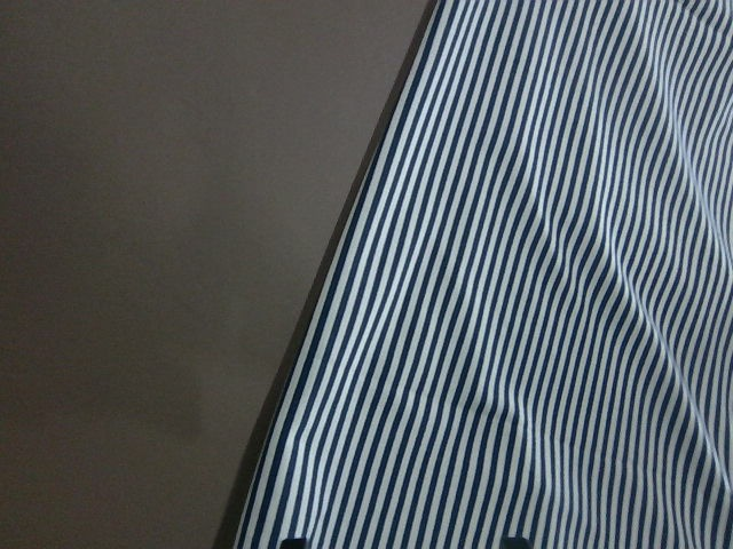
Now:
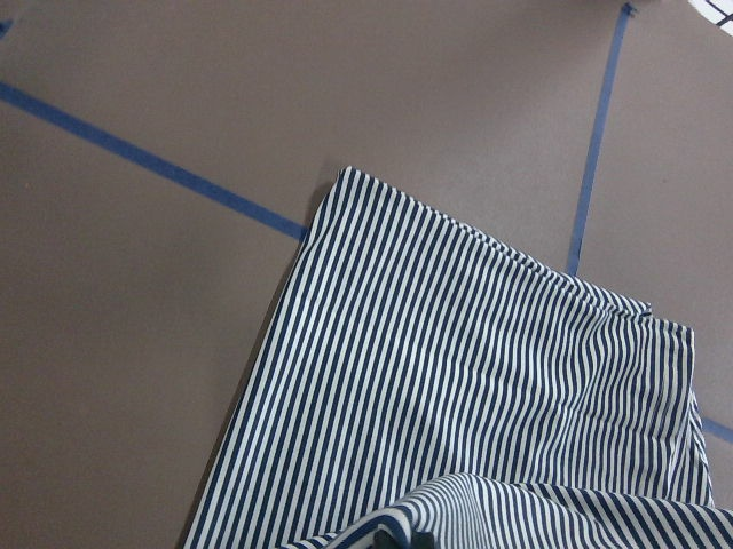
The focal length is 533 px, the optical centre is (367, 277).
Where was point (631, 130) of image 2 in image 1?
out of view
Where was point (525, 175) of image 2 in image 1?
out of view
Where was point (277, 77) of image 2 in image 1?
out of view
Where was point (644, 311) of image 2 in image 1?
out of view
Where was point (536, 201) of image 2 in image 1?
out of view
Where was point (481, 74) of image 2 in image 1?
out of view
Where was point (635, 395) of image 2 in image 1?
out of view
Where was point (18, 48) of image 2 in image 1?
out of view
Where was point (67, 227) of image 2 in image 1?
out of view
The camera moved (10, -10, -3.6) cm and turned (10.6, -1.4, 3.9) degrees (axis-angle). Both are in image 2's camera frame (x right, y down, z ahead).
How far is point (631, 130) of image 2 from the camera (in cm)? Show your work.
Same point in image 1: out of view, so can't triangulate
Depth by eye ≈ 45.9 cm
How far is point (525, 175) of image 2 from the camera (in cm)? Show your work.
Same point in image 1: out of view, so can't triangulate
Depth by eye ≈ 40.6 cm
